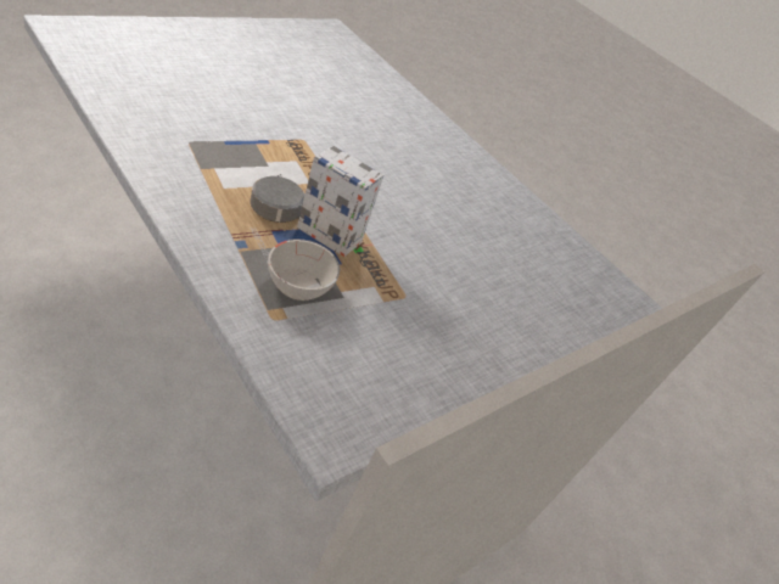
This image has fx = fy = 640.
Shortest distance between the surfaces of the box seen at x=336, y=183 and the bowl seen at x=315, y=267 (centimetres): 5
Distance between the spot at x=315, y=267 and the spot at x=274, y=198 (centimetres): 14
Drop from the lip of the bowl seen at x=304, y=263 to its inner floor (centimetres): 4
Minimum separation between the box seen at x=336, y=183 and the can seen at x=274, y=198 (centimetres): 1
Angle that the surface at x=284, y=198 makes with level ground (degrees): 1
